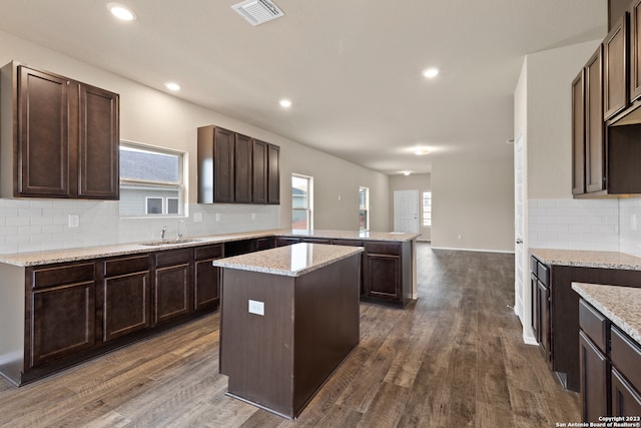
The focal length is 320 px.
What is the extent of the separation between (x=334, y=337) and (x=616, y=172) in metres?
2.22

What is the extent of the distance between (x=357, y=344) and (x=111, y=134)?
2.92m

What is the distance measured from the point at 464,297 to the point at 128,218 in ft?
14.0

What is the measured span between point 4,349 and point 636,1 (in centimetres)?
448

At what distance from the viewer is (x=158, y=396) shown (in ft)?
6.77

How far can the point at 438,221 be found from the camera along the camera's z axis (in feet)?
30.3

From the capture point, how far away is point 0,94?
7.94 ft

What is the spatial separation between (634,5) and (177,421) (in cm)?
333

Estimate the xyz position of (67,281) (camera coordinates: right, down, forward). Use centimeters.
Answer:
(-188, 50, 238)

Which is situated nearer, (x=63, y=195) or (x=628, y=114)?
(x=628, y=114)

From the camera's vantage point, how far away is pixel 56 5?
7.20 feet

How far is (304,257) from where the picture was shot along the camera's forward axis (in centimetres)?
230

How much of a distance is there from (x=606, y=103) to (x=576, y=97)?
658 mm

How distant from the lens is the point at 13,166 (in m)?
2.33

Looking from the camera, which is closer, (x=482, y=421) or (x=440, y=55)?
(x=482, y=421)

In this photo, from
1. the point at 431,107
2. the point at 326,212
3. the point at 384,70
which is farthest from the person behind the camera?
the point at 326,212

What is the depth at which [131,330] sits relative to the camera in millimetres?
2824

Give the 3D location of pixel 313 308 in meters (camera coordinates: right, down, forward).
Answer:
(-0.04, 0.62, 2.11)

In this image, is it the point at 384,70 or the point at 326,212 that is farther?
the point at 326,212

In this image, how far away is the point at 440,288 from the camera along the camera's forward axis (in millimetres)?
4867

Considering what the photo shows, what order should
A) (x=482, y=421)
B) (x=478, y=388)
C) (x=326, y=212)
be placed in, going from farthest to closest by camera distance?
(x=326, y=212)
(x=478, y=388)
(x=482, y=421)

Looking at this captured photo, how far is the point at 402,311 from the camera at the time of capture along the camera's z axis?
3.81 m

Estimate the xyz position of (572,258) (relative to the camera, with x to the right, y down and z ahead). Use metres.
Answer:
(1.75, 0.31, 2.22)
